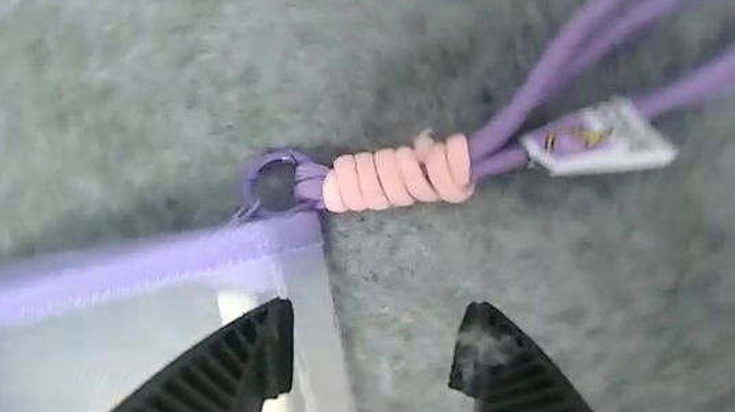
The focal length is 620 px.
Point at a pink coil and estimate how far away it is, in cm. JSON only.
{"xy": [382, 179], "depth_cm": 17.1}
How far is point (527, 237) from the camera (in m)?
0.176
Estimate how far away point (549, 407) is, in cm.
9.8
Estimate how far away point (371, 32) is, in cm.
18.3
